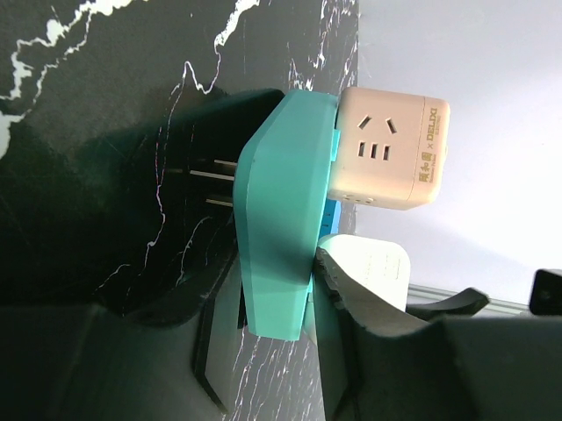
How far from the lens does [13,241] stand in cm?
6.9

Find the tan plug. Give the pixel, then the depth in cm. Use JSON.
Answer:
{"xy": [391, 149], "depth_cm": 17.2}

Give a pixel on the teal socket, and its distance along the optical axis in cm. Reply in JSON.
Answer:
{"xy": [279, 219], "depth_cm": 11.7}

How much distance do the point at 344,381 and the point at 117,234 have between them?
7.1 centimetres

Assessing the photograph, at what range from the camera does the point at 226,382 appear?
0.355 feet

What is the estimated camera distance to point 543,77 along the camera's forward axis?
458 mm

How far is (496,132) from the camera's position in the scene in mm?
545

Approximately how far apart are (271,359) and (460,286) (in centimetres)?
88.2

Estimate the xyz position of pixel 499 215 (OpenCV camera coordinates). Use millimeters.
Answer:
(447, 3, 698)

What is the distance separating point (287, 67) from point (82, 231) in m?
0.17

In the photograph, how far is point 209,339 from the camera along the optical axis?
3.08 inches

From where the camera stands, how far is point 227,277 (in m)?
0.11

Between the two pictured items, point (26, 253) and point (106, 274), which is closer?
point (26, 253)

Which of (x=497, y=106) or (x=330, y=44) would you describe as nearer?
(x=330, y=44)

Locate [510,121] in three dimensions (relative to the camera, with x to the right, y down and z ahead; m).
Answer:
(0.353, -0.143, 0.524)

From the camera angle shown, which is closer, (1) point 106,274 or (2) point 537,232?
(1) point 106,274

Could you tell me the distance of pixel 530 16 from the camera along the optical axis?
1.338 feet

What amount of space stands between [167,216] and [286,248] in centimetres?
4.4

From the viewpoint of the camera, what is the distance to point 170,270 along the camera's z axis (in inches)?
4.86
